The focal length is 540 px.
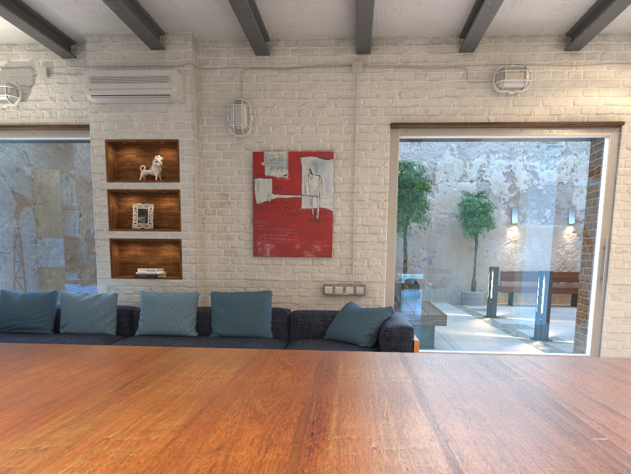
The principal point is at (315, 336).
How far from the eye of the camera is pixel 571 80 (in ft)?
15.4

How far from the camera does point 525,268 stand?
5.04 meters

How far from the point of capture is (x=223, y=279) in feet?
16.9

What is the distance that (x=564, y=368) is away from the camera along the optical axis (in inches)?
41.4

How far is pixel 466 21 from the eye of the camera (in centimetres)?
438

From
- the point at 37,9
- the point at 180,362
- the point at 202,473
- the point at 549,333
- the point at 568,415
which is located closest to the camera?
the point at 202,473

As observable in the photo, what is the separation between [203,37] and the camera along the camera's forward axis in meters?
4.80

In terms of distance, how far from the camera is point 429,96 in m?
4.79

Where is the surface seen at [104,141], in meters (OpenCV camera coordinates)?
(-1.92, -1.77, 4.88)

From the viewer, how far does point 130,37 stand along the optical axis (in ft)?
15.5

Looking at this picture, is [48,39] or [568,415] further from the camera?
[48,39]

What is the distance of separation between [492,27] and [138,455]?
16.7 feet

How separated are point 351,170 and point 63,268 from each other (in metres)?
3.00

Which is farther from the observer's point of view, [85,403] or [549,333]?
[549,333]

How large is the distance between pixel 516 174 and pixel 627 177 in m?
0.94

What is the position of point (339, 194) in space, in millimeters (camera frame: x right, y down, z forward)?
(219, -1322, 4967)

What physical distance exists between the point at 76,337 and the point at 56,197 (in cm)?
166

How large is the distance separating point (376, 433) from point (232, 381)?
0.34 metres

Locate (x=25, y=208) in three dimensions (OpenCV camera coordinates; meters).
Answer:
(-2.86, -1.27, 5.30)

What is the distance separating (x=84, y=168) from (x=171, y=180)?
100 cm

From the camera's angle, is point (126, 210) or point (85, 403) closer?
point (85, 403)

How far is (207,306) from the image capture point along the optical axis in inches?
205

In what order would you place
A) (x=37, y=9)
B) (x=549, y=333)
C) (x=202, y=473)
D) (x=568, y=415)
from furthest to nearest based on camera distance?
1. (x=549, y=333)
2. (x=37, y=9)
3. (x=568, y=415)
4. (x=202, y=473)
